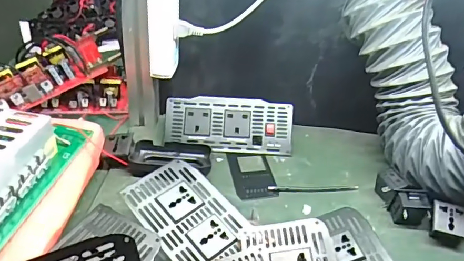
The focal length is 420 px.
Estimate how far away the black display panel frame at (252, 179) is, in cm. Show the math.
Edge pixels: (226, 154), (278, 195)
Real span ≈ 9.2 cm
Span in the image = sqrt((278 - 226)^2 + (195 - 154)^2) = 66 px
Depth = focal length * real span / span in the image = 420 * 9.2 / 66 = 58.5 cm
